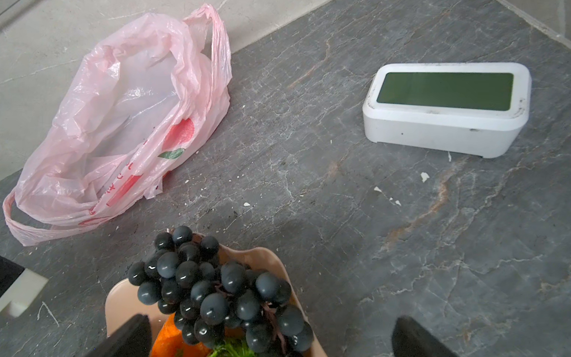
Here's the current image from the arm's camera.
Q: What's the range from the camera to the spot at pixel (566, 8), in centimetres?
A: 33 cm
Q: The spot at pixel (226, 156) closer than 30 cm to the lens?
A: No
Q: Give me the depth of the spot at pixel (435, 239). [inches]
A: 9 in
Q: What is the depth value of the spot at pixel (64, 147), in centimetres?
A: 41 cm
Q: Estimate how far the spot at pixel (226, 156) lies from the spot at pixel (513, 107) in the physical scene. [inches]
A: 13 in
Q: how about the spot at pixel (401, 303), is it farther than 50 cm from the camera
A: No
